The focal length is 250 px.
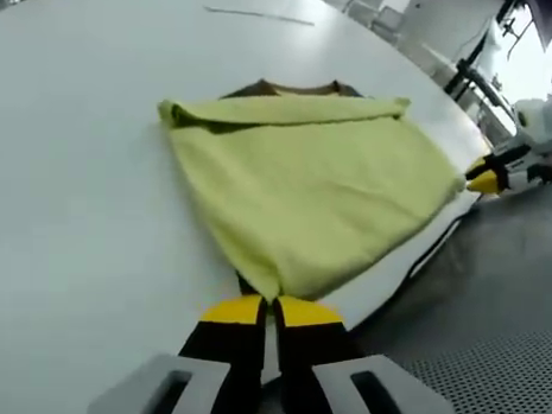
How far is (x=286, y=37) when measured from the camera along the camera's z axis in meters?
0.401

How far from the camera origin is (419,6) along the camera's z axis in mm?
3036

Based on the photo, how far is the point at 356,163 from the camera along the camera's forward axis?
0.771 feet

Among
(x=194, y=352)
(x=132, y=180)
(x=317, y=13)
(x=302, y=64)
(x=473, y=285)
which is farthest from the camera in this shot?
(x=317, y=13)

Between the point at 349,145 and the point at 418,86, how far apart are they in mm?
493

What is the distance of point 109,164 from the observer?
15.5 cm

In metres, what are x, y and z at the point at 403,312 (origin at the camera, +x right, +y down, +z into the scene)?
(0.101, 0.085, 0.169)

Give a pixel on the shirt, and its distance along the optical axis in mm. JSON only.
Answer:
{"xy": [311, 191], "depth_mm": 193}

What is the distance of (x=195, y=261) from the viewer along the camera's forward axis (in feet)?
0.469

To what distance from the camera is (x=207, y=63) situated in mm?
264

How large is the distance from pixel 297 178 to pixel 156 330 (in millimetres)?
147

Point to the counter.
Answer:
(32, 174)

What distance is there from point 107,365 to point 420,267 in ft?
0.816

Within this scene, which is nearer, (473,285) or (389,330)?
(389,330)

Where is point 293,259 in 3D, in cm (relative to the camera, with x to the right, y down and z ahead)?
(1.0, 3.0, 14.4)

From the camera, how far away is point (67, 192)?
13.0cm

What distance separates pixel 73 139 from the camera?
0.498 ft

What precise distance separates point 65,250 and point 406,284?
0.826 ft

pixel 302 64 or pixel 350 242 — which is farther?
pixel 302 64
